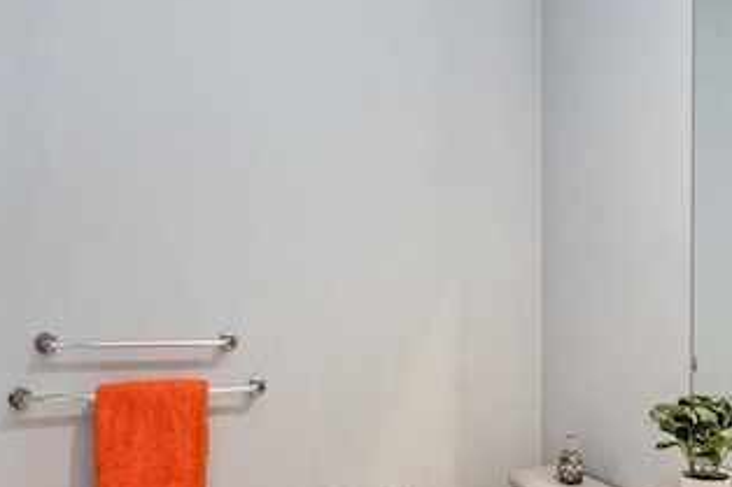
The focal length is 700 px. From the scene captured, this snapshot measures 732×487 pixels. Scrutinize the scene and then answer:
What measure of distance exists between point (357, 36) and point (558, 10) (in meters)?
0.66

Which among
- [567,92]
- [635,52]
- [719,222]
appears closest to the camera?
[719,222]

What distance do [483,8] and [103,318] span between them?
1529 millimetres

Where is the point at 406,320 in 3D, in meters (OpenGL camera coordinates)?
(0.14, -0.25, -2.24)

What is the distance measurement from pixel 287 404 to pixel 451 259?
27.3 inches

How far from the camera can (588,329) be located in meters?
2.03

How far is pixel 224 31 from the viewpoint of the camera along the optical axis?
2215mm

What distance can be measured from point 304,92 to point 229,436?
1.06 m

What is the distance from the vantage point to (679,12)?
170cm

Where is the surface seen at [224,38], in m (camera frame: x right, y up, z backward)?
(-0.39, 0.58, -2.21)

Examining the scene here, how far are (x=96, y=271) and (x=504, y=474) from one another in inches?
54.6

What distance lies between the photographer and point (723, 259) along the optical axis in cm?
152

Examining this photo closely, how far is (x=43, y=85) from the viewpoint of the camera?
2.09 m

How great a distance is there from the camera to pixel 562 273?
86.8 inches

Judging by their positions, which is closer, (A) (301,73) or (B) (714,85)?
(B) (714,85)

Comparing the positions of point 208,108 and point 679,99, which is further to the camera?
point 208,108

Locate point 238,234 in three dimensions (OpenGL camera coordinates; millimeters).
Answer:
(-359, 18, -2155)

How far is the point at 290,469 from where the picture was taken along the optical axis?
83.3 inches

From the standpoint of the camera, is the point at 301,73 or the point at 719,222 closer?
the point at 719,222

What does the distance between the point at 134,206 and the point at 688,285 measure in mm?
1509

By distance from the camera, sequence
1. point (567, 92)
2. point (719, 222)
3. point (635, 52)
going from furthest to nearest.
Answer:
point (567, 92), point (635, 52), point (719, 222)

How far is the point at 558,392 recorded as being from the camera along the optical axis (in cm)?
220

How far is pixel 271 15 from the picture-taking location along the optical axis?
225cm
